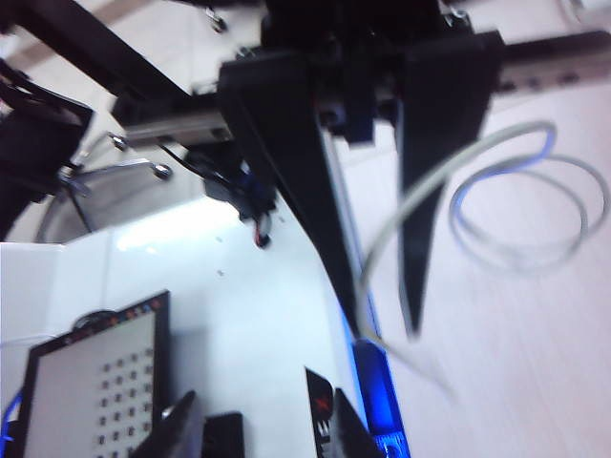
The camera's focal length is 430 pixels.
Of the two, the spot at (572, 401) and the spot at (274, 143), which one is farther back? Answer: The spot at (572, 401)
Tell me the distance between the camera and the spot at (86, 83). Answer: 2332 mm
how far apart the spot at (274, 143) and the spot at (376, 347) Answer: 349 mm
what's the gap in depth from the spot at (325, 190) to the spot at (117, 277) Answer: 495 mm
